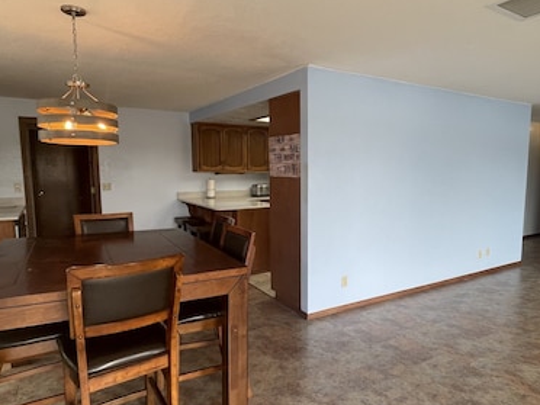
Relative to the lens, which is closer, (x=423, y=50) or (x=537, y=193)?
(x=423, y=50)

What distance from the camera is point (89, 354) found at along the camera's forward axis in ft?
5.53

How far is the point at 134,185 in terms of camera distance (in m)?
5.86

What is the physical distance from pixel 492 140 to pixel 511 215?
3.82 ft

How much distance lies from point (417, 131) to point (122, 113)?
4017mm

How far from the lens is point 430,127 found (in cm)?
420

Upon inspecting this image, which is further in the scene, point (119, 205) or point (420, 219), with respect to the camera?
point (119, 205)

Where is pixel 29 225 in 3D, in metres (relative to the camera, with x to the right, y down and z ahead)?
(-3.23, 0.33, 5.42)

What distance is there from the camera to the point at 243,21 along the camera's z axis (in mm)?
2366

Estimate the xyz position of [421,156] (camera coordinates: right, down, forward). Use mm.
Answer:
(1670, -500, 4163)

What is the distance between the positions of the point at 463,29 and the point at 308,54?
110 centimetres

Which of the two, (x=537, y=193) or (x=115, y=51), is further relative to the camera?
(x=537, y=193)

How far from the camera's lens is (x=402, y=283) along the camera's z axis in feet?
13.7

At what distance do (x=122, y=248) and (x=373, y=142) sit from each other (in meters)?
2.50

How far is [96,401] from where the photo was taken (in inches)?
96.5

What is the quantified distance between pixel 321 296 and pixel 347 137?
1.52 m

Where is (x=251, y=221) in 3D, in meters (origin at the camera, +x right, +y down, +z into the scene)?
(-0.21, 0.25, 4.92)

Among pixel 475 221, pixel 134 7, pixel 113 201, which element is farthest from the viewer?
pixel 113 201

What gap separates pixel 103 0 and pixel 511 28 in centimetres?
242

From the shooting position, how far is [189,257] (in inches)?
88.9

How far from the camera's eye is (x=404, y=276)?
420 cm

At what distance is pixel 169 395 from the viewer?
1.82 m

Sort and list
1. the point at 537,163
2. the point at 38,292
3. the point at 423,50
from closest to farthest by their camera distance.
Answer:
the point at 38,292, the point at 423,50, the point at 537,163
